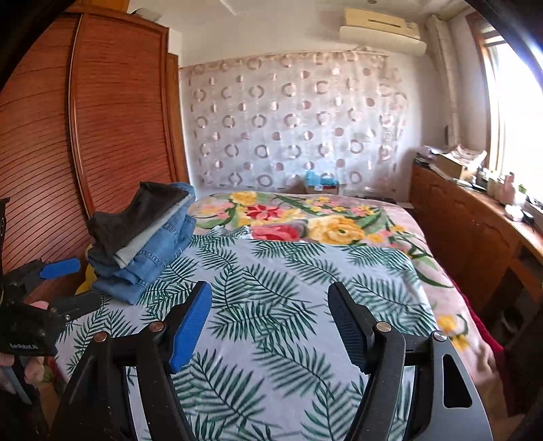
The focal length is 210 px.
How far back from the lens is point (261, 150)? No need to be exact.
2.0 m.

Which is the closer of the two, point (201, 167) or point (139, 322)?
Point (139, 322).

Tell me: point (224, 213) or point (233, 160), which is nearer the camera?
Point (224, 213).

